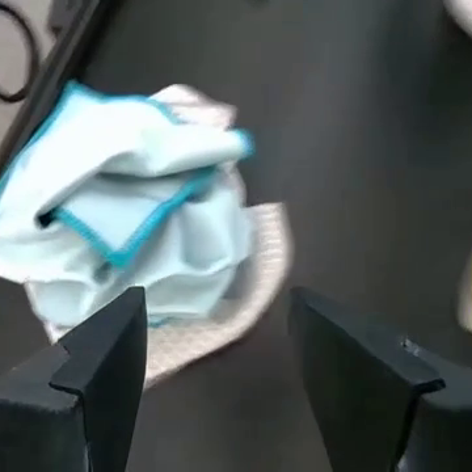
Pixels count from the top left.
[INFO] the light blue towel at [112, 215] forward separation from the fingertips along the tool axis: 9.7 centimeters
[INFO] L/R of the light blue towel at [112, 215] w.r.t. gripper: left
